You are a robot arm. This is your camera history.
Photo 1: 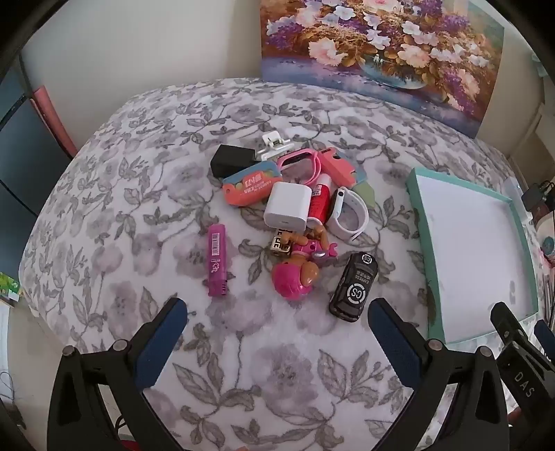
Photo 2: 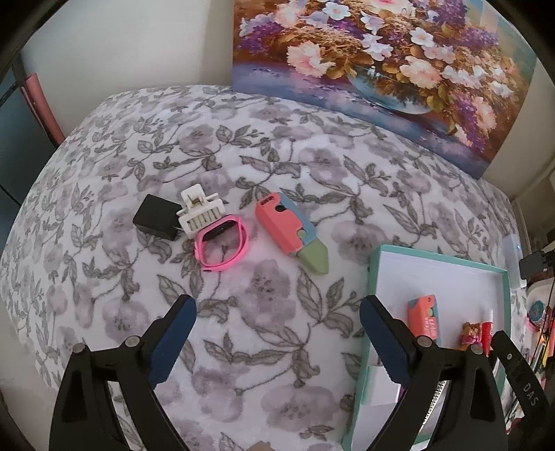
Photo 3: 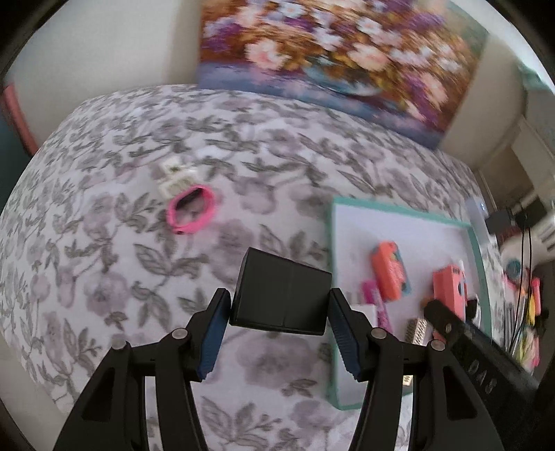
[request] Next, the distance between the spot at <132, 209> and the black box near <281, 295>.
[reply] Approximately 244 millimetres.
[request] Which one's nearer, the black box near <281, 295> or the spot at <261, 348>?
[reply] The black box near <281, 295>.
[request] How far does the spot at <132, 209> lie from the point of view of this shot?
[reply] Approximately 236 millimetres.
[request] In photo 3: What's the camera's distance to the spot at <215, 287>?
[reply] Approximately 210 millimetres.
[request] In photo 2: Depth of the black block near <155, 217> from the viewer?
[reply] Approximately 212 millimetres.
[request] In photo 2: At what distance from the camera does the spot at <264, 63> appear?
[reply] Approximately 307 millimetres.
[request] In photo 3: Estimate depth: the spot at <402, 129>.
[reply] Approximately 378 millimetres.
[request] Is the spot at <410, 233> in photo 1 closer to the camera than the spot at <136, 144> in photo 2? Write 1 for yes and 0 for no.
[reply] 1
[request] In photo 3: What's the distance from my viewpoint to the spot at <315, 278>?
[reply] Approximately 111 millimetres.
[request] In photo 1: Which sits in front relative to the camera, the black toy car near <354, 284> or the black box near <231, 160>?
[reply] The black toy car.
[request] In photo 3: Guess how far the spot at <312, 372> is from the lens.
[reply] Approximately 183 millimetres.
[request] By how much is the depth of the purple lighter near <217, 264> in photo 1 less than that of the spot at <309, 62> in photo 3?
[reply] 98 millimetres.
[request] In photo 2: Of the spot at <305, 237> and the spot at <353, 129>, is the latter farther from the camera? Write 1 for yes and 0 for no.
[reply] 1
